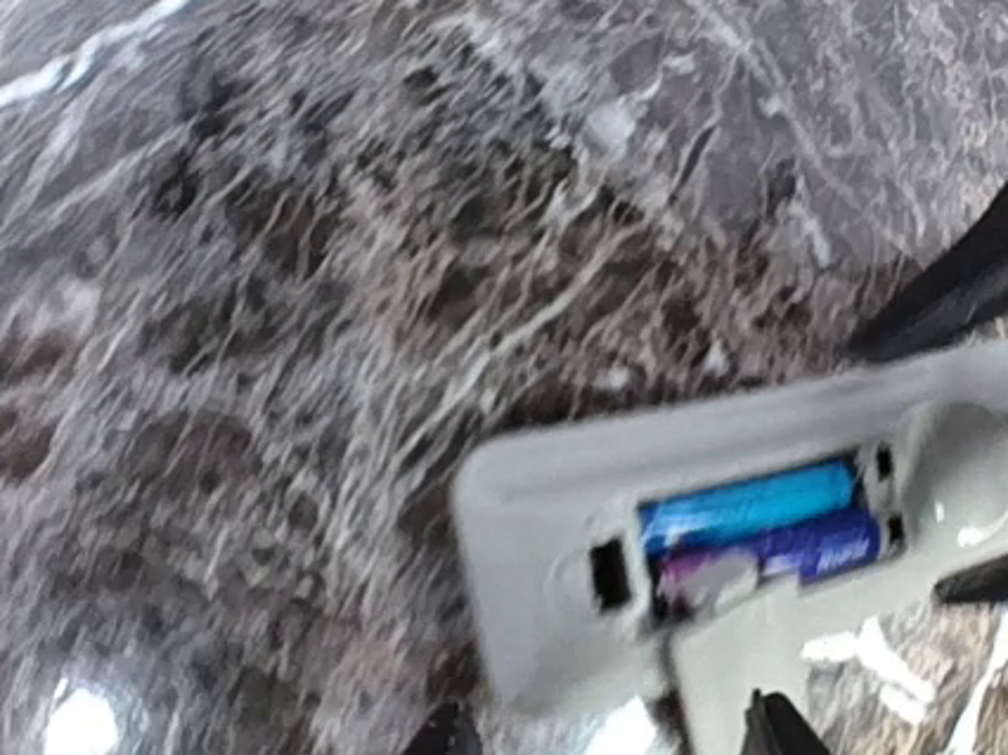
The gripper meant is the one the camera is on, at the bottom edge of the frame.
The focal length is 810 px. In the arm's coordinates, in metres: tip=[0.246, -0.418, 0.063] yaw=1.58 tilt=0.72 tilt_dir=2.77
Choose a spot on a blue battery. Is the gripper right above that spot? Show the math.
Blue battery: at (722, 514)
Where the gripper would land: (557, 686)
Error right in the picture ≈ 0.028 m
Error up in the picture ≈ 0.027 m
Picture right, in the arm's axes = (cos(yaw), sin(yaw)) = (cos(1.58), sin(1.58)) = (-0.009, 1.000)
Picture up, in the arm's axes = (-sin(yaw), cos(yaw)) = (-1.000, -0.009)
Move = error right × picture right + error up × picture up = 0.028 × (-0.009, 1.000) + 0.027 × (-1.000, -0.009) = (-0.027, 0.028) m
New position = tip + move = (0.246, -0.418) + (-0.027, 0.028) = (0.219, -0.390) m
Distance to move = √((-0.027)² + 0.028²) = 0.039 m
Lined up (within 0.02 m)? 0.039 ≥ 0.02, so no
